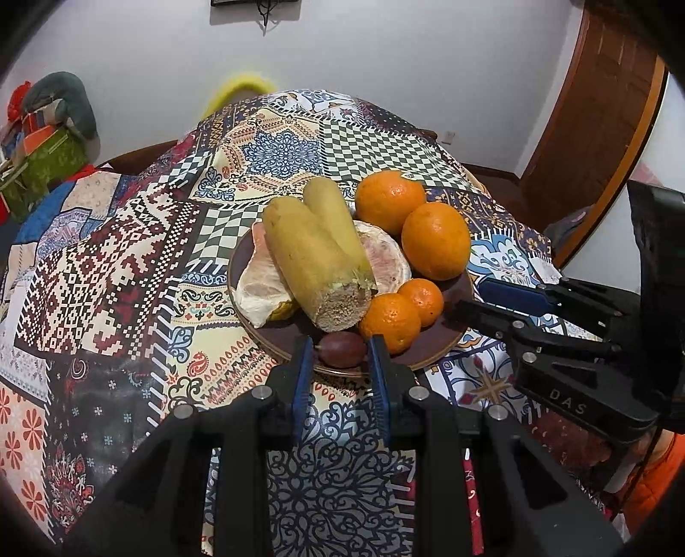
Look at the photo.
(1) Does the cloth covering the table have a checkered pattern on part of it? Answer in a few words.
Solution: Yes, in some patches.
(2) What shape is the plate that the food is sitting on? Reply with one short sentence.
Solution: The plate is round.
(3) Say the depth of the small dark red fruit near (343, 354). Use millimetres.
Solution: 134 millimeters
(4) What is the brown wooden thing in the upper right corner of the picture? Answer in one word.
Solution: Door
